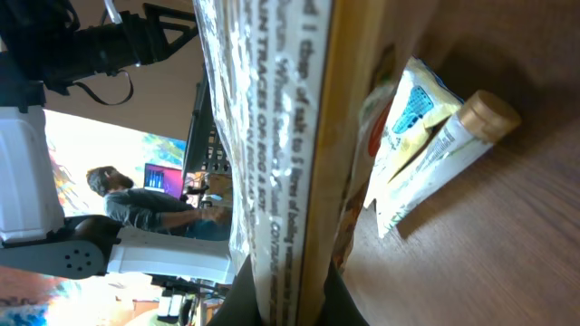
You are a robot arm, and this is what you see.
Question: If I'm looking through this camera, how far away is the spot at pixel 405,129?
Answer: Around 35.7 centimeters.

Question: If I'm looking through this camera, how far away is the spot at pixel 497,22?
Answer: Around 32.1 centimeters.

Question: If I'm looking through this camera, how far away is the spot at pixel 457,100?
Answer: Around 31.2 centimeters.

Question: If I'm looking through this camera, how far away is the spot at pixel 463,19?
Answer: Around 36.3 centimeters.

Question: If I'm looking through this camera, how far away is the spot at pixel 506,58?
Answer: Around 30.4 centimeters.

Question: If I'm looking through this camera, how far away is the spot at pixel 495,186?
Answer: Around 29.0 centimeters.

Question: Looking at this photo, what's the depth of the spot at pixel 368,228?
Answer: Looks like 45.8 centimeters.

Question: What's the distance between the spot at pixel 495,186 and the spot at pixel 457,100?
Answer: Around 9.6 centimeters, point to point.

